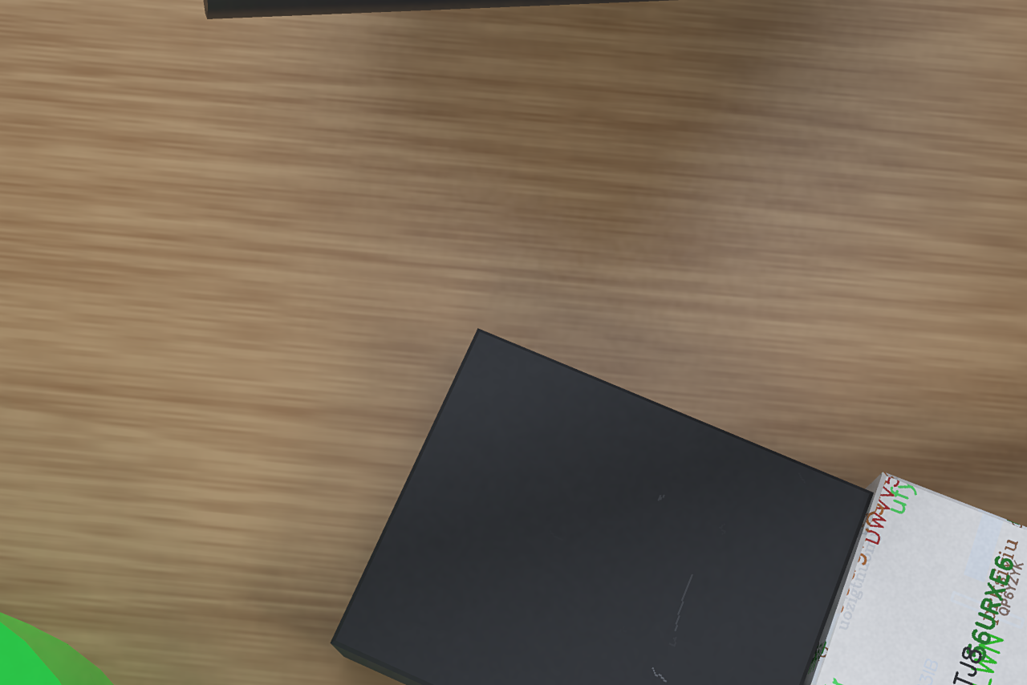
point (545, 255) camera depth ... 0.324 meters.
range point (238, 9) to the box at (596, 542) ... 0.129 meters.
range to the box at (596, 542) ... 0.279 meters.
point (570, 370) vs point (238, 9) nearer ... Point (238, 9).
